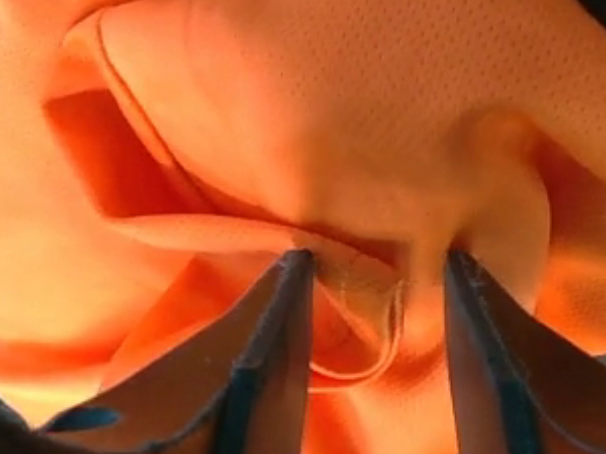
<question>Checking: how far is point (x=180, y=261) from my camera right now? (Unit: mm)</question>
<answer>Point (x=180, y=261) sits about 212 mm away.</answer>
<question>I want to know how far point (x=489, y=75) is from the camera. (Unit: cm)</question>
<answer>Estimated at 11.4 cm.</answer>
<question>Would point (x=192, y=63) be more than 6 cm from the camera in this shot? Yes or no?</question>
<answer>Yes</answer>
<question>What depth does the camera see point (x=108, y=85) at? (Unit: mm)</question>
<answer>178 mm, roughly.</answer>
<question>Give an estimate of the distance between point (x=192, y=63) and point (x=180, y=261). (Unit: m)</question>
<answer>Approximately 0.080 m.</answer>
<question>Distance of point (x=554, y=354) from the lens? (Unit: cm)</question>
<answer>Roughly 9.3 cm.</answer>
